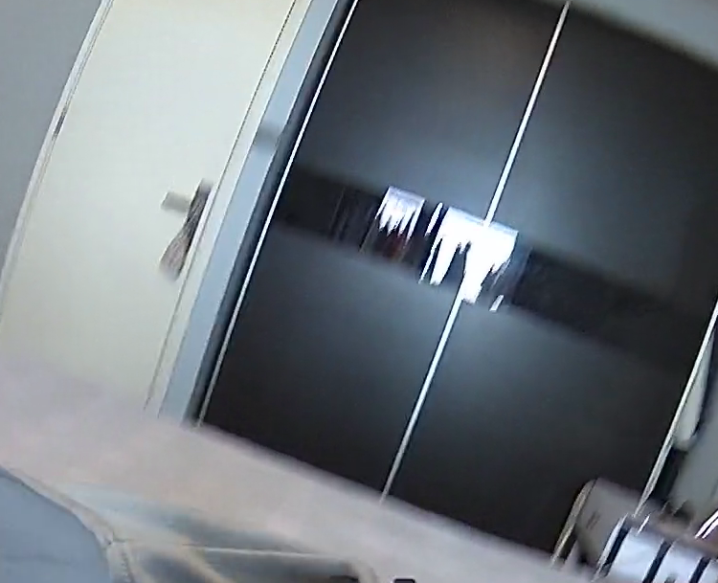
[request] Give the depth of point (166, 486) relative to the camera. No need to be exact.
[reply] around 49 inches
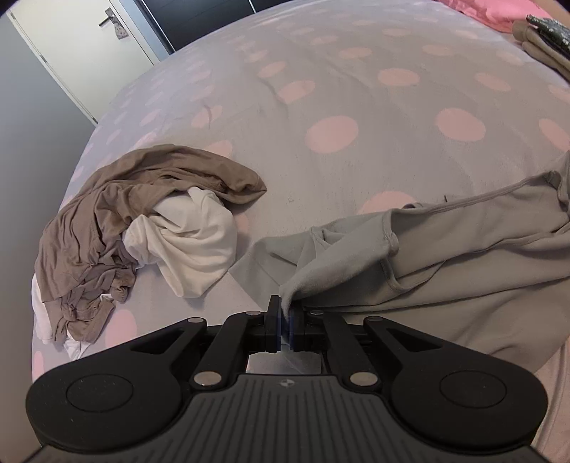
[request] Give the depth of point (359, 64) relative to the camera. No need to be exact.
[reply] around 16 inches
